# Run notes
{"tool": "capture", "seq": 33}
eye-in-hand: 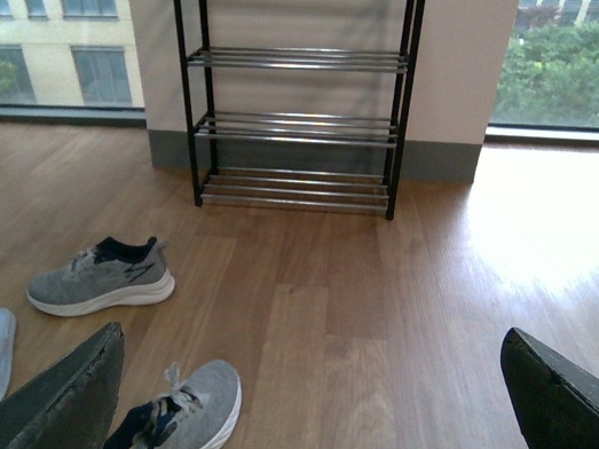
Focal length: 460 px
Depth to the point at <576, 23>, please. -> The camera is 60.4 in from the point at <576, 23>.
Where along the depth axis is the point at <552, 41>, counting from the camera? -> 61.6 in from the camera.
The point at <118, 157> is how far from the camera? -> 55.6 in or so.
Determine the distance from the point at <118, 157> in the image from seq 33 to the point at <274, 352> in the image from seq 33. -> Close to 37.3 in.
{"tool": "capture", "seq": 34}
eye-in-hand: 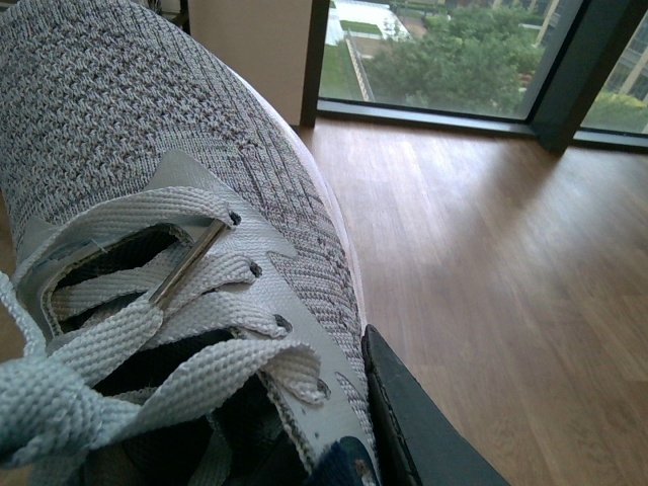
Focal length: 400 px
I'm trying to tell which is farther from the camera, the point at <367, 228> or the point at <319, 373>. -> The point at <367, 228> is further away.
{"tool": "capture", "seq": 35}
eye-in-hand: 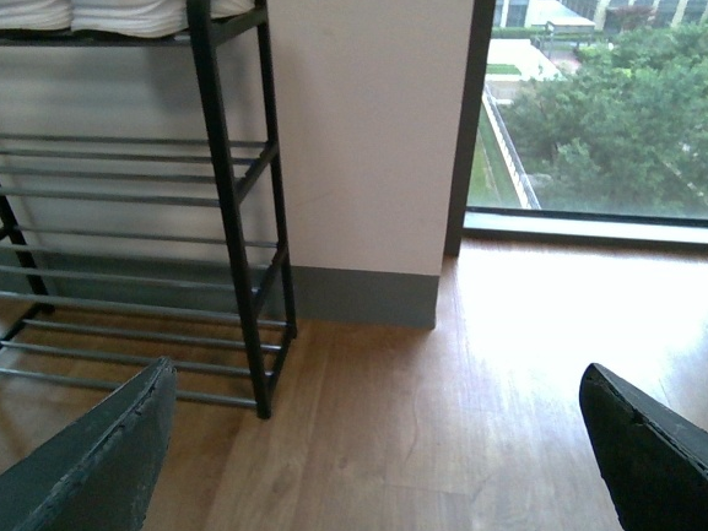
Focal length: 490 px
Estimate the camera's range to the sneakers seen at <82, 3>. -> 17.0 in, roughly.
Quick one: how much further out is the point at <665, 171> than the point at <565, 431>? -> By about 18.6 in.
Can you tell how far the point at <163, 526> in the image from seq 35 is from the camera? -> Its depth is about 22.9 in.
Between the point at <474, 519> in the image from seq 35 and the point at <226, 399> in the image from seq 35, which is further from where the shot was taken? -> The point at <226, 399> in the image from seq 35 is farther.
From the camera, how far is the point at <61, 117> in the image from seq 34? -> Roughly 3.9 in.
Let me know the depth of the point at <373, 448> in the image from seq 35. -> Depth: 26.7 in.
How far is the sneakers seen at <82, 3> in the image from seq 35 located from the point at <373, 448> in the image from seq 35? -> 24.2 in or so.
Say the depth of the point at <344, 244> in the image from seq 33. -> 40.6 in from the camera.
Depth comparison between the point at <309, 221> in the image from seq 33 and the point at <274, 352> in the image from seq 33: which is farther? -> The point at <309, 221> in the image from seq 33.
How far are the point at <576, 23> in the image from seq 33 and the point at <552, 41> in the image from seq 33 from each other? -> approx 3.2 in
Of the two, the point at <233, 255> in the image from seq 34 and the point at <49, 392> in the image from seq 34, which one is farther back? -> The farther one is the point at <233, 255> in the image from seq 34.
